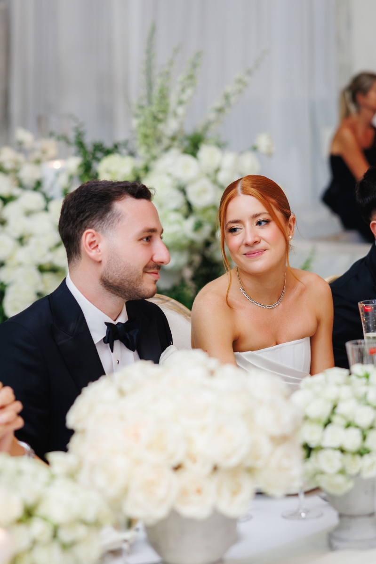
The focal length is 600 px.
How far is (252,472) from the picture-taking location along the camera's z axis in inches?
36.4

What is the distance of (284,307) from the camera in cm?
241

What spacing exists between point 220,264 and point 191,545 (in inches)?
82.5

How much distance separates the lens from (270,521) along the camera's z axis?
4.04ft

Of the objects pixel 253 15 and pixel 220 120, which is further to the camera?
pixel 253 15

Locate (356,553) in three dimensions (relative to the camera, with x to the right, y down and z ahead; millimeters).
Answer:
(304, 489, 1086)

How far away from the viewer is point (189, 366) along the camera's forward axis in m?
0.98

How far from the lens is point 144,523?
940 millimetres

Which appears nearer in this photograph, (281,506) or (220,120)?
(281,506)

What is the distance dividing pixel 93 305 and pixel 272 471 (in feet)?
3.74

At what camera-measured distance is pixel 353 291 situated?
2602 millimetres

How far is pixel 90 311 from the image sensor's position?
1935mm

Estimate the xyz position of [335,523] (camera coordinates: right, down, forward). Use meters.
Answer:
(0.29, 0.48, 1.21)

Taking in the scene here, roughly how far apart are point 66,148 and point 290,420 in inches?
180

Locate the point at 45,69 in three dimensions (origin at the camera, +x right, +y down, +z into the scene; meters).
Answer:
(-1.24, -1.86, 5.28)

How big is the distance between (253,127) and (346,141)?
31.1 inches

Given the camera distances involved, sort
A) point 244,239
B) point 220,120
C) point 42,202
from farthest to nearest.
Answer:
point 220,120 > point 42,202 > point 244,239

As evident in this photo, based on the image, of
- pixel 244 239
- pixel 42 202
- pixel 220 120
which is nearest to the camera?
pixel 244 239

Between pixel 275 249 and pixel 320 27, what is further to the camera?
pixel 320 27

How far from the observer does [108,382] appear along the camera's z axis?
3.24 ft

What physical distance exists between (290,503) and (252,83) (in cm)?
441

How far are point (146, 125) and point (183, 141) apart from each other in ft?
0.68

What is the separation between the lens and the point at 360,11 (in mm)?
4922
